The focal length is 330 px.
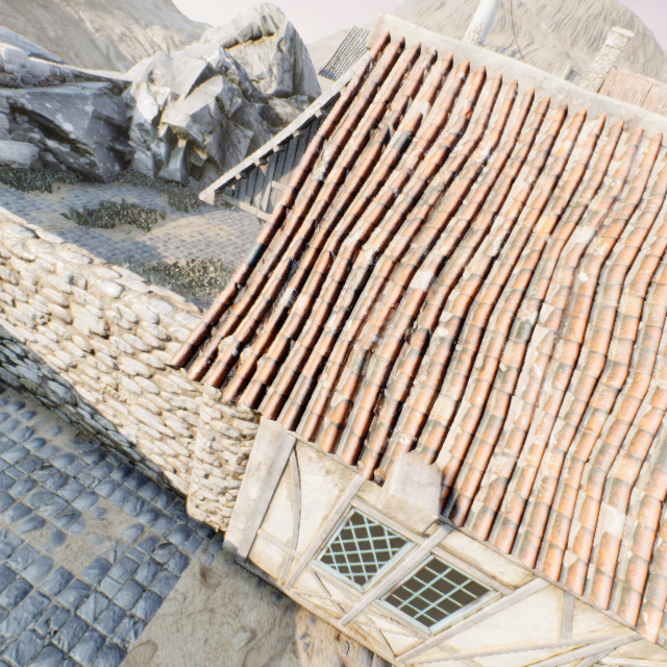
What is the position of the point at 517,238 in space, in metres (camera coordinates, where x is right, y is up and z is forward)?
(1.71, 0.89, 3.11)

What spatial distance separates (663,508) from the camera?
2.56 metres

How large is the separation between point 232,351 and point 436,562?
2600 mm

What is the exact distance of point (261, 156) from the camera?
541 centimetres

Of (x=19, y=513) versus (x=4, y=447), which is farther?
(x=4, y=447)

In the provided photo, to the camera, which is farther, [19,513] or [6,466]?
[6,466]

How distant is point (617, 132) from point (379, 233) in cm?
262

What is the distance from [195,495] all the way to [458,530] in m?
3.29

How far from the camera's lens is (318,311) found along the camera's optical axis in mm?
2959

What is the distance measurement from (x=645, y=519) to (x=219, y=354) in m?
3.59

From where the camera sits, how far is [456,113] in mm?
3465

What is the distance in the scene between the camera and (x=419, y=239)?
10.3 ft

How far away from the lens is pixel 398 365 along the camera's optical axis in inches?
113

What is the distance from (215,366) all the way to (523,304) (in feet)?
9.09

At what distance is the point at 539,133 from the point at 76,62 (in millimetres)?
51361

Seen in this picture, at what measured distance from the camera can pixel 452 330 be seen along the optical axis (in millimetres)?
2891

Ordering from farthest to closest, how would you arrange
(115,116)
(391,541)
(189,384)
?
(115,116) > (189,384) > (391,541)

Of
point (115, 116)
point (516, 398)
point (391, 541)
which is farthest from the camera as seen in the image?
point (115, 116)

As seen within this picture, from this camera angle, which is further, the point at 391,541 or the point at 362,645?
the point at 362,645

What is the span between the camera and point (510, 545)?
2475 mm

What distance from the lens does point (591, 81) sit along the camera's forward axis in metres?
24.5

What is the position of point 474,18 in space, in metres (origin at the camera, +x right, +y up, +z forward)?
(6.56, 14.64, 15.48)

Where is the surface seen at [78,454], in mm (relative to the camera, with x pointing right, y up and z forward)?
(-3704, -1765, 4848)
